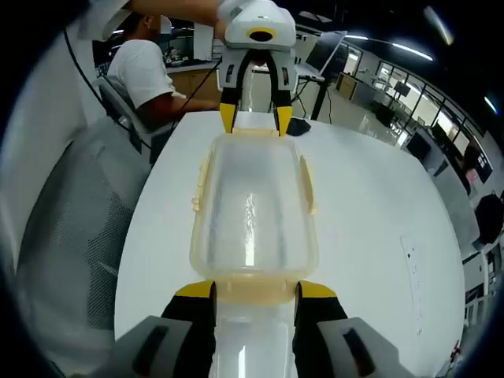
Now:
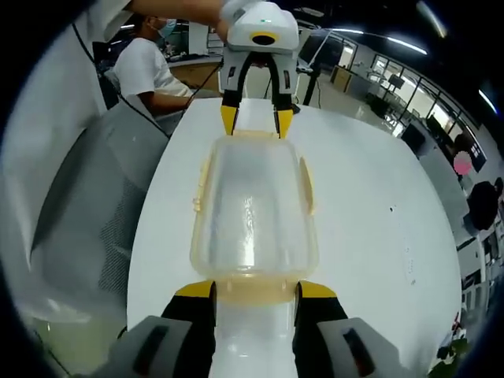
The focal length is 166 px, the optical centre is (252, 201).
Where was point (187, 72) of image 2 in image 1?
[189, 78]
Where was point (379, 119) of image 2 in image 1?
[385, 127]
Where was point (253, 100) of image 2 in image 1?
[254, 114]
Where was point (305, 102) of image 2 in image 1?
[313, 115]
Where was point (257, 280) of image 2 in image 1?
moved
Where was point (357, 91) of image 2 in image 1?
[363, 99]
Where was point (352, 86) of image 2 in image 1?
[357, 93]
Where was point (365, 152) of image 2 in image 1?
[383, 181]
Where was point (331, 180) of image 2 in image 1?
[347, 229]
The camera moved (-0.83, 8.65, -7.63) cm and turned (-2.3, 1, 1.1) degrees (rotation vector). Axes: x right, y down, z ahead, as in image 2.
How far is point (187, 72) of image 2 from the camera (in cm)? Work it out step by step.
In image 1: (189, 78)
Lens distortion: too large to triangulate
Depth by eye ≈ 127.8 cm
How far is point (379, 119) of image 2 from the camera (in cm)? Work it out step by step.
In image 1: (385, 127)
Lens distortion: too large to triangulate
Depth by eye ≈ 282.7 cm
